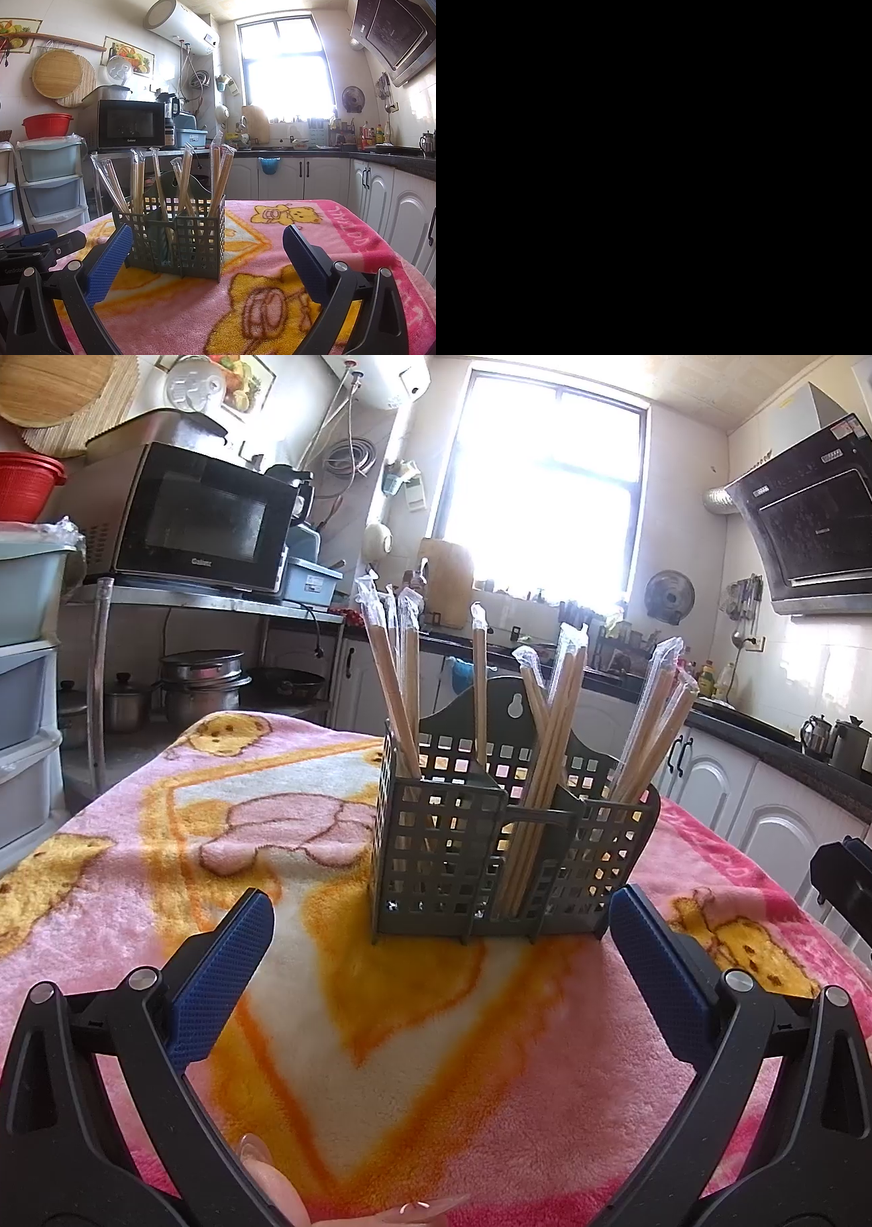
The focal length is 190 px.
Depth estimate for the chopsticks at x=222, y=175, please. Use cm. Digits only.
24.8
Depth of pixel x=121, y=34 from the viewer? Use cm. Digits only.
108.9
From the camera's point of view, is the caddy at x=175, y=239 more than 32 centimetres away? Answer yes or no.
no
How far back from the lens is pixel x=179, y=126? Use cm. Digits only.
173.1
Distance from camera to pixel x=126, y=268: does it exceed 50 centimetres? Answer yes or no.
no
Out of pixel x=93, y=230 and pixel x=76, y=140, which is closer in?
pixel x=93, y=230
